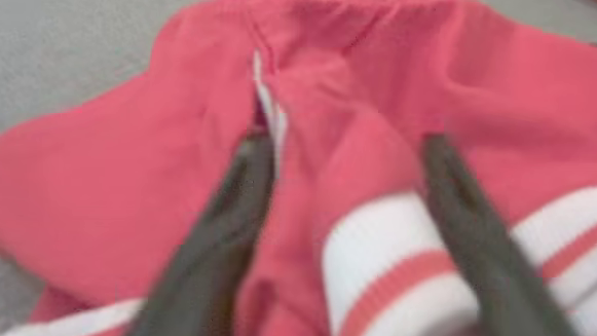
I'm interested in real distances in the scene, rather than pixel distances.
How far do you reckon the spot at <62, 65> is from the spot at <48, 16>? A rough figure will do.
Close to 2 inches.
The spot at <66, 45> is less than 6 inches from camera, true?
No
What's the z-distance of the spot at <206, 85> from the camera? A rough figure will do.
It's about 6 inches away.
